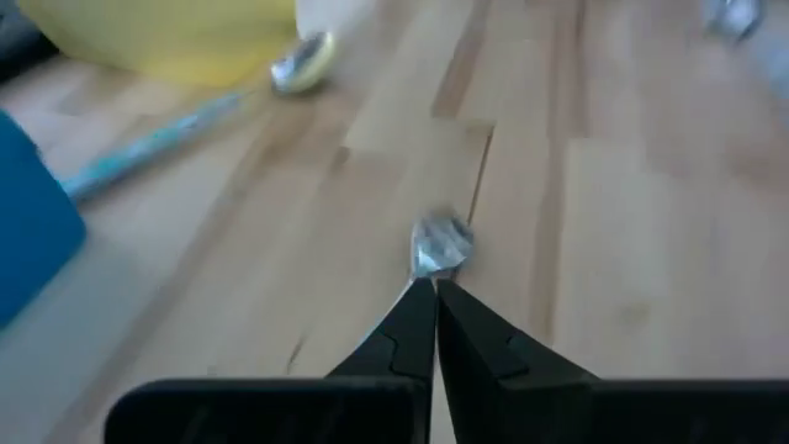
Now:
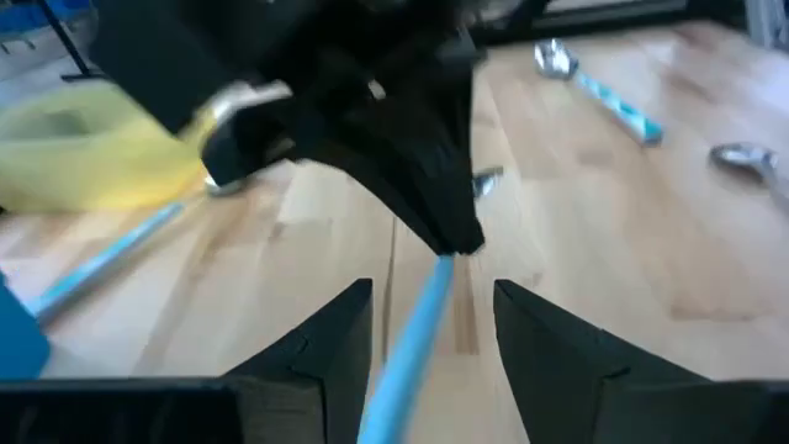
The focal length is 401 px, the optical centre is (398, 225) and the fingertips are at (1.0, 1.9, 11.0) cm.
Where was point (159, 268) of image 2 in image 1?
[205, 169]
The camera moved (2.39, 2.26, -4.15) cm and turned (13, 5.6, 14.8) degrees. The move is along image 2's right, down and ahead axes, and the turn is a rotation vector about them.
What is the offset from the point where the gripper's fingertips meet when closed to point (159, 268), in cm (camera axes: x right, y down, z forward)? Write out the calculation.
Same point in image 1: (205, 169)
Lens distortion: small
With the camera's turn undone = (205, 169) rotated by (-13, -5.6, -14.8) degrees = (156, 319)
Shift in y = 319 − 268 = 51 px
Pixels from centre = 319 − 225 = 94 px
Depth = (focal length × move down − pixels from centre × move ahead) / shift = (401 × 2.26 − 94 × (-4.15)) / 51 = (906.26 − (-390.1)) / 51 = 1296.36 / 51 = 25.4 cm
Right of the camera = (x − centre x) × depth / focal length = (159 − 398) × 25.4 / 401 = -15.1 cm
Down from the camera = (y − centre y) × depth / focal length = (268 − 225) × 25.4 / 401 = 2.7 cm
Offset = (right, down, depth) − fingertips = (-15.1, 2.7, 25.4) − (1.0, 1.9, 11.0) = (-16.1, 0.8, 14.4) cm
Between the fingers? no
